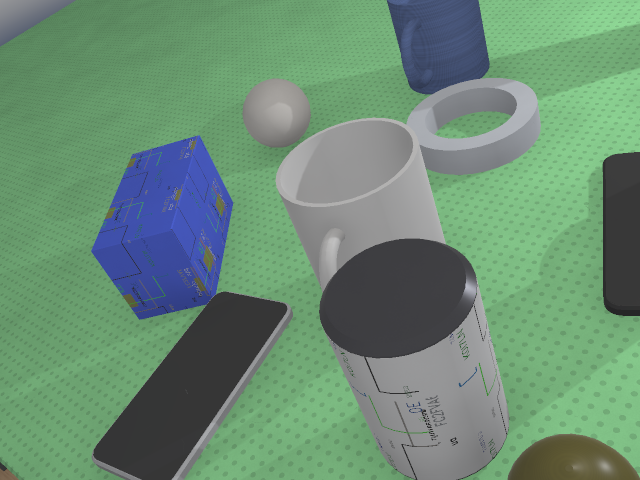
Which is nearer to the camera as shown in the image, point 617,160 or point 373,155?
point 373,155

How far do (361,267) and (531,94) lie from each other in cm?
30.4

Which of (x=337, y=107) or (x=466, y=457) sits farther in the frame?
(x=337, y=107)

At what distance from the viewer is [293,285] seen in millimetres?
503

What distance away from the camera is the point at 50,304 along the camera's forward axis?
1.922 feet

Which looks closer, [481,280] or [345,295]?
[345,295]

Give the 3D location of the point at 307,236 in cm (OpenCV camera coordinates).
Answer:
(-0.7, -0.2, 40.2)

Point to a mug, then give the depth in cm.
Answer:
(352,174), 46.0 cm

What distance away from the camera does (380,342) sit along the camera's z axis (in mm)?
285

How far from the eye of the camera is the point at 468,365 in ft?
0.982

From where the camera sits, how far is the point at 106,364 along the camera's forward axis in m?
0.502

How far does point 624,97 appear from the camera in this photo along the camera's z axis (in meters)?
0.549

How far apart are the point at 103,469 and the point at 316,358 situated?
0.150 m

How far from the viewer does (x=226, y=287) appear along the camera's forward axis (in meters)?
0.526

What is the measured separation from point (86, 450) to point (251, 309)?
0.469ft

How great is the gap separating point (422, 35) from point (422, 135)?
4.46 inches

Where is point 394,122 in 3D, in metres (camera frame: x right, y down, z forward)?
(0.046, -0.073, 0.418)

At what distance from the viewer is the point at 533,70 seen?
2.052ft
